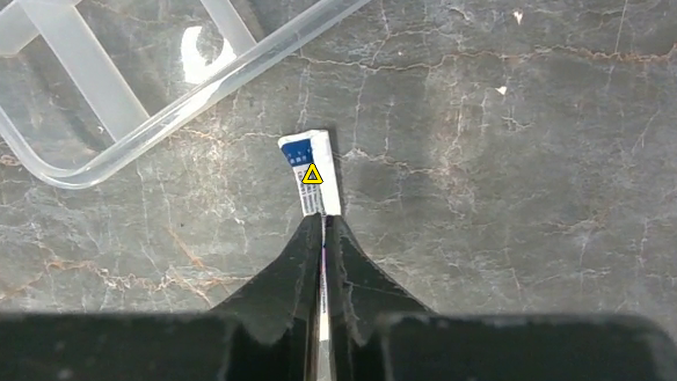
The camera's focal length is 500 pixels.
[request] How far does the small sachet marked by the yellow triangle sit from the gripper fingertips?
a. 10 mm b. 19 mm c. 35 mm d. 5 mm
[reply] c. 35 mm
